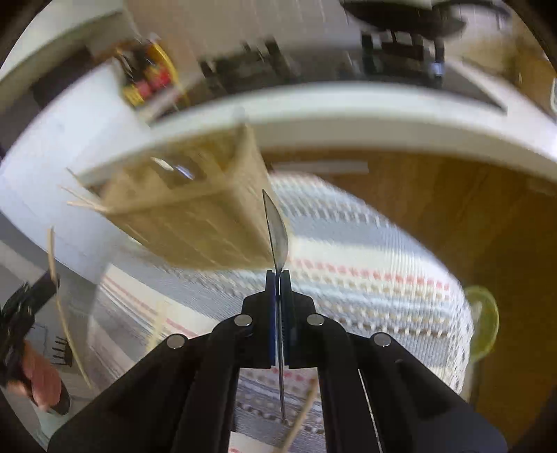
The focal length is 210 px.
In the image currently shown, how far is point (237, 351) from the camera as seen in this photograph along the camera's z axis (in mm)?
66

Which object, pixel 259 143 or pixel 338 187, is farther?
pixel 338 187

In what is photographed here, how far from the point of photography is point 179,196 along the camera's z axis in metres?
0.140

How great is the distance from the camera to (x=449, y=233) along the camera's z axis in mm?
364

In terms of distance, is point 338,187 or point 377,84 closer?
point 377,84

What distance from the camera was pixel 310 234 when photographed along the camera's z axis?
256 millimetres

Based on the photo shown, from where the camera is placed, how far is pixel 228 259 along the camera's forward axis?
0.783ft

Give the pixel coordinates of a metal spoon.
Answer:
(277, 233)

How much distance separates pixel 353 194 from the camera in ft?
1.126

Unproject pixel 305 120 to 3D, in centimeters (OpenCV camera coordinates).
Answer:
(3.3, -12.5, 22.9)

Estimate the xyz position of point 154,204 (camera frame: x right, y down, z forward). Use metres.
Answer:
(-0.097, -0.018, 0.150)

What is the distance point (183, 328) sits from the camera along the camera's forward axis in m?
0.232

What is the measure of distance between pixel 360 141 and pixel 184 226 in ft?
0.726

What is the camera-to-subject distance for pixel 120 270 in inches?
12.53

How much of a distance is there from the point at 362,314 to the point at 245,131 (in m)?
0.205

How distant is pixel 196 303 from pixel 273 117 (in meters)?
0.250

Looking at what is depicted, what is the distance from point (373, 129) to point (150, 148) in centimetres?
33.9
